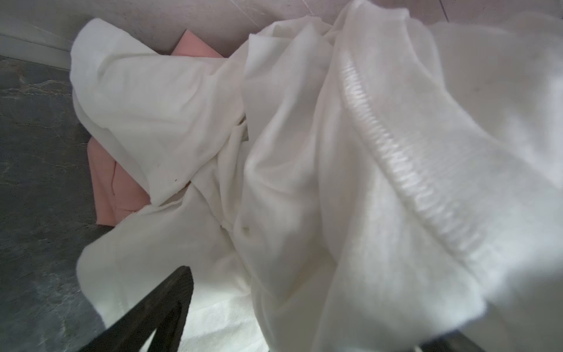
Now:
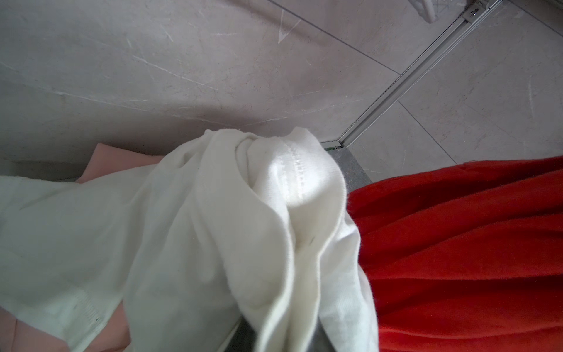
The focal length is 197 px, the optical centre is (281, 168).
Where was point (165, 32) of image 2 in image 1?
out of view
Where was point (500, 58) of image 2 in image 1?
out of view
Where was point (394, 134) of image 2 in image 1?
hidden
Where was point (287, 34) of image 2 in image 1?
out of view
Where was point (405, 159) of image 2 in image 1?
hidden
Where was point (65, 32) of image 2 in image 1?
out of view
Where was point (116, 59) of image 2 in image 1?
out of view
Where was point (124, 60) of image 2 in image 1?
out of view
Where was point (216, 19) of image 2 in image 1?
out of view
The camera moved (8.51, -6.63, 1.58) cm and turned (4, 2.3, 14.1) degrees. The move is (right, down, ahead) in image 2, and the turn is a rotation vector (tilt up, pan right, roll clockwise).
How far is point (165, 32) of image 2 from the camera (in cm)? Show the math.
Match in image 1: out of view, so can't triangulate
Depth ≈ 18.0 cm
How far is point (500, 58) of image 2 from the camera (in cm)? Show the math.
Match in image 1: out of view, so can't triangulate
Depth ≈ 41.2 cm
